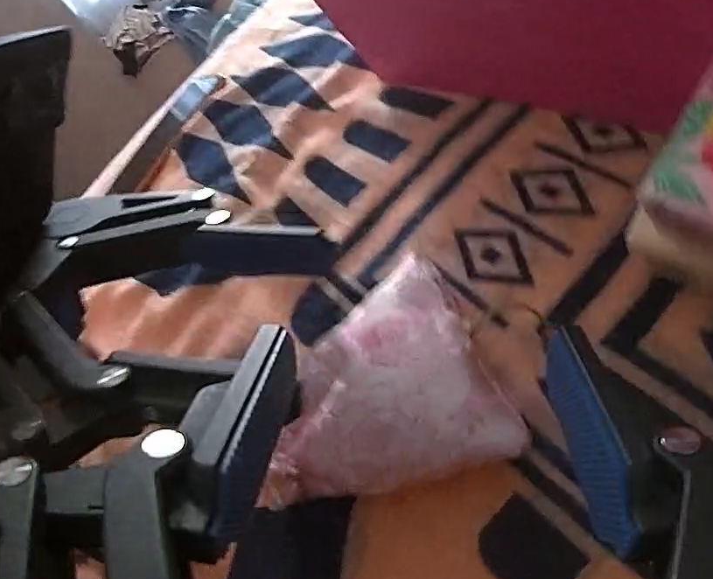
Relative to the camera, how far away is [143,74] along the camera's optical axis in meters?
1.869

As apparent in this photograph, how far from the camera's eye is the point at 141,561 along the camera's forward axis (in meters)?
0.067

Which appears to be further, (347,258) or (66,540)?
(347,258)

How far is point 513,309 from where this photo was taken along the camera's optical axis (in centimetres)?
17.2

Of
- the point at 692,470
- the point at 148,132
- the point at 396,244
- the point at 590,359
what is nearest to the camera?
the point at 692,470

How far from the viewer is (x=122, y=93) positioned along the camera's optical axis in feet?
6.107

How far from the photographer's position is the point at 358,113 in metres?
0.280

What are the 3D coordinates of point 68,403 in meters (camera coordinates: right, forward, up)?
(-0.077, 0.127, -0.033)

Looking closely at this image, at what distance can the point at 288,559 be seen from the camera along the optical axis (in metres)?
0.172

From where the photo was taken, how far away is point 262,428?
9.9 centimetres

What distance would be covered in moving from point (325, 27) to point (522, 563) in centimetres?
36.7

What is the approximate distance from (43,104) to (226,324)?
0.132 meters

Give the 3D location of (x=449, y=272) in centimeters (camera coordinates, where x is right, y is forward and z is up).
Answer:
(3.4, 19.5, 0.6)

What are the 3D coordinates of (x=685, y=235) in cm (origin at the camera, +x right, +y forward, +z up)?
(7.6, 10.8, 1.0)

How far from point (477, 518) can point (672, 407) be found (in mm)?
63

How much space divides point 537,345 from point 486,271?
3.6 cm

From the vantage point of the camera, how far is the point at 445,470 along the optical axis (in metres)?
0.142

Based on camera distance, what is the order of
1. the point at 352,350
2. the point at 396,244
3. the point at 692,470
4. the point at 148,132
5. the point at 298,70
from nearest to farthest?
the point at 692,470, the point at 352,350, the point at 396,244, the point at 298,70, the point at 148,132

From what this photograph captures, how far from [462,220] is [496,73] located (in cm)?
6.4

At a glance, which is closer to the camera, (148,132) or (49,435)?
(49,435)

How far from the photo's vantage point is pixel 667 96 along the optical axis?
14.2 cm

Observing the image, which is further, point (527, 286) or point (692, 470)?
point (527, 286)

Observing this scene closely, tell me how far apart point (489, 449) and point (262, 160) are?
0.230 metres
